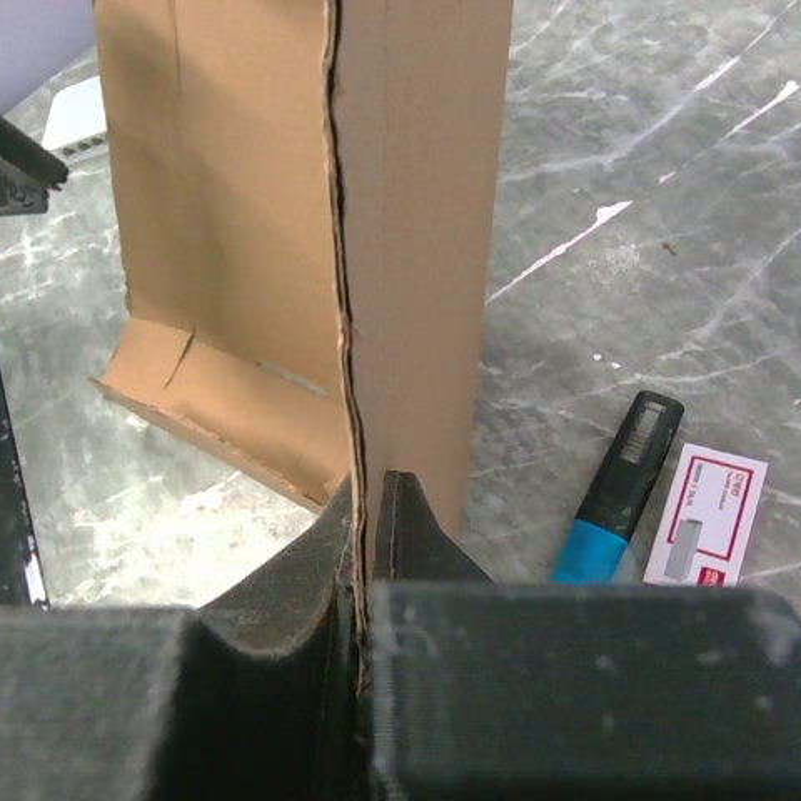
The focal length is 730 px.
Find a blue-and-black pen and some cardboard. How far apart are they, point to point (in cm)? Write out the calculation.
Blue-and-black pen: pixel (619, 493), depth ≈ 33.8 cm
Cardboard: pixel (304, 112), depth ≈ 36.5 cm
Gap in the image plane ≈ 24.2 cm
Depth gap = 36.5 - 33.8 = 2.7 cm
Straight-line distance = √(gap in the image plane² + depth gap²) = √(24.2² + 2.7²) = 24.4 cm
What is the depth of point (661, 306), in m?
0.384
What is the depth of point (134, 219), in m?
0.463
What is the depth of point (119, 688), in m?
0.031
